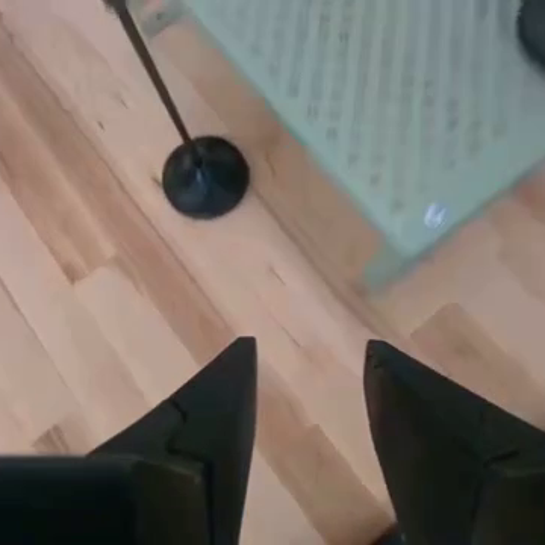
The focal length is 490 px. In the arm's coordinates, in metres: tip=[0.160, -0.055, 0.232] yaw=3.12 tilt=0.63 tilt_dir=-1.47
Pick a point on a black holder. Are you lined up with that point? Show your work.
Black holder: pixel (206, 176)
Where the gripper would land if lowered vertically: (312, 393)
Gap right in the picture ~ -0.074 m
Gap up in the picture ~ 0.156 m
Picture right, in the arm's axes = (cos(yaw), sin(yaw)) = (cos(3.12), sin(3.12)) = (-1.000, 0.022)
Picture up, in the arm's axes = (-sin(yaw), cos(yaw)) = (-0.022, -1.000)
Move = gap right * picture right + gap up * picture up = -0.074 * (-1.000, 0.022) + 0.156 * (-0.022, -1.000) = (0.071, -0.158) m
Goal = tip + move = (0.160, -0.055) + (0.071, -0.158) = (0.231, -0.213) m
Length of the move = sqrt(0.071**2 + (-0.158)**2) = 0.173 m
Lined up (within 0.02 m)? 0.173 >= 0.02, so no
